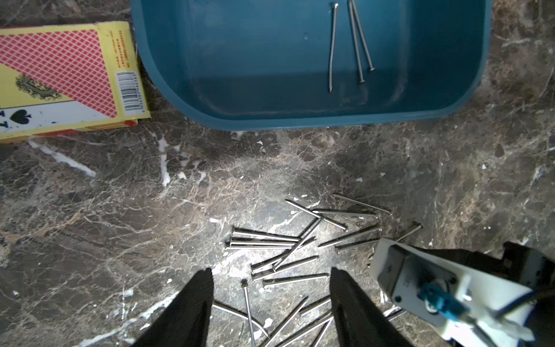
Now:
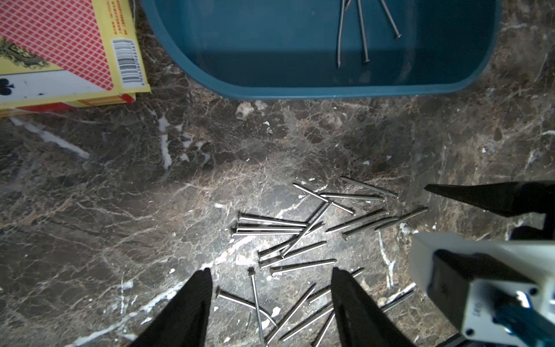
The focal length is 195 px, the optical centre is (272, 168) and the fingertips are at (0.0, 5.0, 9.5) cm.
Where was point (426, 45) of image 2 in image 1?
[417, 65]
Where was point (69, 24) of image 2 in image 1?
[79, 60]
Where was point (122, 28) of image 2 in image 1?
[125, 61]
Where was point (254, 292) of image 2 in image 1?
[247, 303]
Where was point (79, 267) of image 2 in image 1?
[85, 275]
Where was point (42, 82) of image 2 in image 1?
[55, 112]
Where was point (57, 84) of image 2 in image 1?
[67, 113]
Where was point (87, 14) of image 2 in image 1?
[94, 51]
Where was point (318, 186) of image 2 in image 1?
[311, 202]
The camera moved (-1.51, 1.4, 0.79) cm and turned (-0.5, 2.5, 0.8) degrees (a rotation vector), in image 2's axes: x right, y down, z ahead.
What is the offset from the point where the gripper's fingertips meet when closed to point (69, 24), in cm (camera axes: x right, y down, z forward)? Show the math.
Same point in image 1: (79, 60)
Lens distortion: small
Without the rotation = (79, 60) rotated by (0.5, -2.5, -0.8) degrees = (59, 56)
Disparity in y = 56 - 24 = 32 px
Pixels from centre = 56 - 168 = -112 px
Depth = (focal length · move down - pixels from centre · move ahead) / disparity = (195 · 1.4 - (-112) · 0.79) / 32 = (273 - (-88.48)) / 32 = 361.48 / 32 = 11.3 cm
Right of the camera ≈ -11.8 cm
Down from the camera ≈ -7.9 cm
From the fingertips = (right, down, depth) - fingertips = (-11.8, -7.9, 11.3) - (0.0, 5.0, 9.5) = (-11.8, -12.9, 1.8) cm
Would closing now pinch that exact spot? no
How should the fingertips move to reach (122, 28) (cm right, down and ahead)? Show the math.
Same point in image 1: (125, 61)
Lens distortion: small
Without the rotation = (125, 61) rotated by (0.5, -2.5, -0.8) degrees = (109, 57)
Disparity in y = 57 - 28 = 29 px
Pixels from centre = 57 - 168 = -111 px
Depth = (focal length · move down - pixels from centre · move ahead) / disparity = (195 · 1.4 - (-111) · 0.79) / 29 = (273 - (-87.69)) / 29 = 360.69 / 29 = 12.4 cm
Right of the camera ≈ -9.6 cm
Down from the camera ≈ -8.4 cm
From the fingertips = (right, down, depth) - fingertips = (-9.6, -8.4, 12.4) - (0.0, 5.0, 9.5) = (-9.6, -13.4, 2.9) cm
Would closing now pinch that exact spot? no
